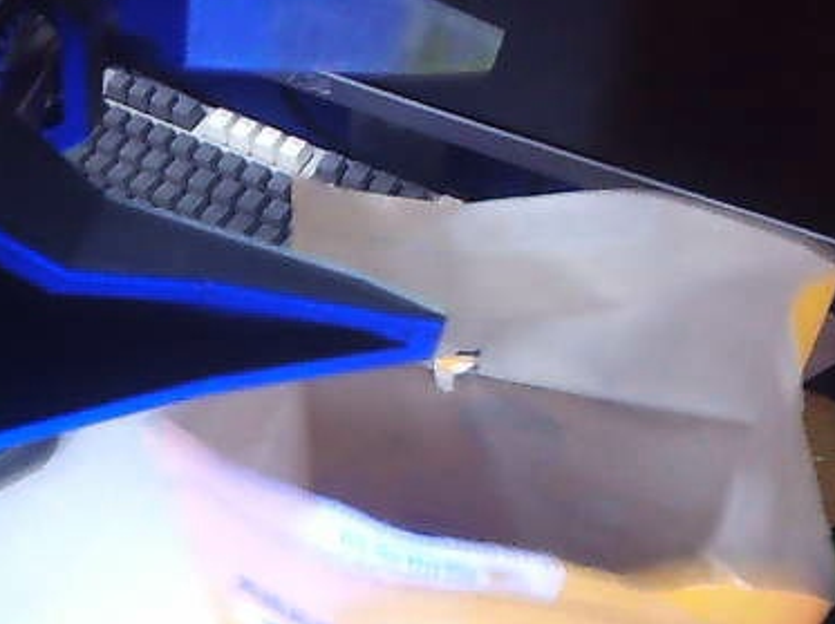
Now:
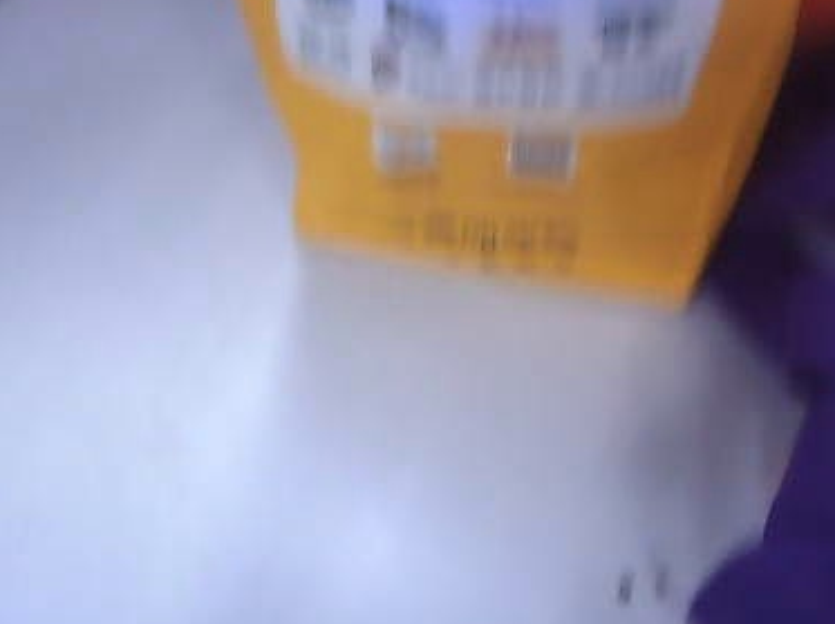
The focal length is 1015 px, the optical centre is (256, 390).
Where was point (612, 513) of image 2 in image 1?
out of view
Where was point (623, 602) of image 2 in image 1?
out of view
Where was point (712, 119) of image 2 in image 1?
out of view
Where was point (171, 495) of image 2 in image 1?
out of view
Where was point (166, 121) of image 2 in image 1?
out of view
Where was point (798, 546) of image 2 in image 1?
out of view
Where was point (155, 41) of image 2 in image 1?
[150, 544]
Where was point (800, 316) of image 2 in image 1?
out of view
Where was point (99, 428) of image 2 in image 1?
out of view
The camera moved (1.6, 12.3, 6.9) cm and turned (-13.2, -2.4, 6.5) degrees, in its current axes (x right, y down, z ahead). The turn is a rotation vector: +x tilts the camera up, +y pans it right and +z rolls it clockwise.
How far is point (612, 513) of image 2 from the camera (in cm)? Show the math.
In image 1: out of view, so can't triangulate
Estimated depth ≈ 35.3 cm
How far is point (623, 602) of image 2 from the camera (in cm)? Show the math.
In image 1: out of view, so can't triangulate
Estimated depth ≈ 34.0 cm
